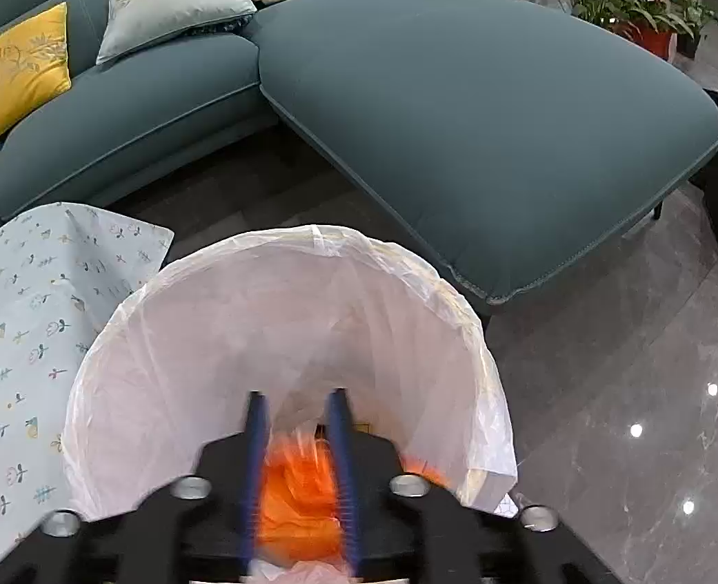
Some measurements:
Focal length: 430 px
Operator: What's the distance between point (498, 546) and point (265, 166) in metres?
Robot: ~1.210 m
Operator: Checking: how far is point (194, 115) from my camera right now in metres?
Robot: ~0.843 m
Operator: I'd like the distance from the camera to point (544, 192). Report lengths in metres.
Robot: ~0.448 m
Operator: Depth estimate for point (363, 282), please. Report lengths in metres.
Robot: ~0.302 m
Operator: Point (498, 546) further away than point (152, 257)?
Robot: no
